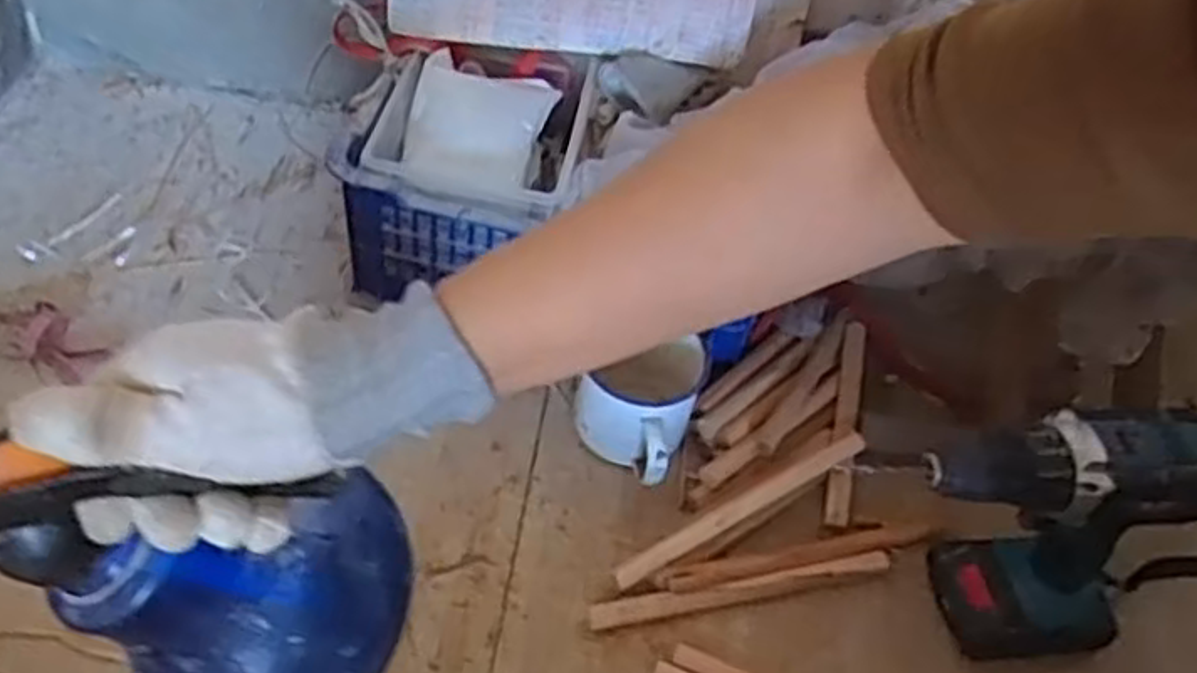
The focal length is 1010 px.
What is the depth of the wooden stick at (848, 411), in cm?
79.1
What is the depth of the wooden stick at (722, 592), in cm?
70.6
